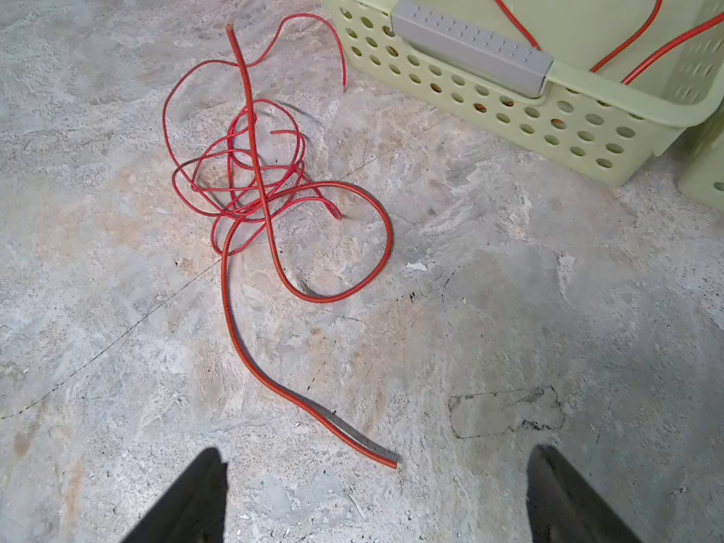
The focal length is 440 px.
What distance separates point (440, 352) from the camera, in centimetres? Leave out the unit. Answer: 24.0
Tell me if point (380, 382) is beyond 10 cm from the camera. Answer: Yes
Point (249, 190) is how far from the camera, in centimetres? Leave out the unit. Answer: 28.5
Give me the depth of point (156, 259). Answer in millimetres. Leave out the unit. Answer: 282
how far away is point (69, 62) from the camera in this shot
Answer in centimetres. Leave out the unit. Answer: 34.5
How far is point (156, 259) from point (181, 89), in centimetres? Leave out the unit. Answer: 12.4
